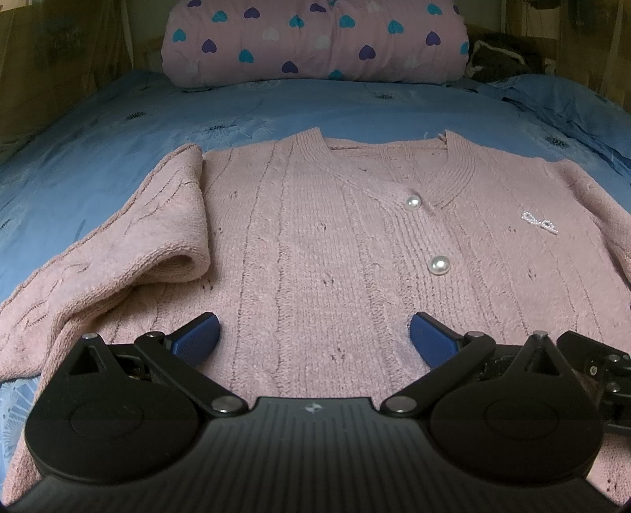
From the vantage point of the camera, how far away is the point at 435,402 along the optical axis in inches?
2.37

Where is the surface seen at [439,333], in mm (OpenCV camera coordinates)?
(49, 35, 104)

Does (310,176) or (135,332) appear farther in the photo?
(310,176)

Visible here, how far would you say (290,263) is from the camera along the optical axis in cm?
17.3

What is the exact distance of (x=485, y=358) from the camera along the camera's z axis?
77mm

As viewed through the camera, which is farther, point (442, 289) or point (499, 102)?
point (499, 102)

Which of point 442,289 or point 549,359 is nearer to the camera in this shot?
point 549,359

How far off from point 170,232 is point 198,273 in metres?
0.03

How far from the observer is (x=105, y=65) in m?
0.90

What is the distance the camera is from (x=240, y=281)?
0.540 ft

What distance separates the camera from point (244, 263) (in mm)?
176

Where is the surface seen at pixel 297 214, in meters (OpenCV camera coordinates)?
(-0.014, -0.022, 0.211)

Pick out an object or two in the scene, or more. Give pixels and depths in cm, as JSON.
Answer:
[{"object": "blue bedsheet", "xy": [118, 130], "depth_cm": 50.0}, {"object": "pink knitted cardigan", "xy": [315, 245], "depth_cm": 18.4}]

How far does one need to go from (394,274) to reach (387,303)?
21mm

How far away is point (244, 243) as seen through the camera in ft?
0.62

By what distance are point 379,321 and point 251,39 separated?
0.79m

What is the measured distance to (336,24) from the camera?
0.60 m

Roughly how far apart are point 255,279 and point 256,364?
5.4cm
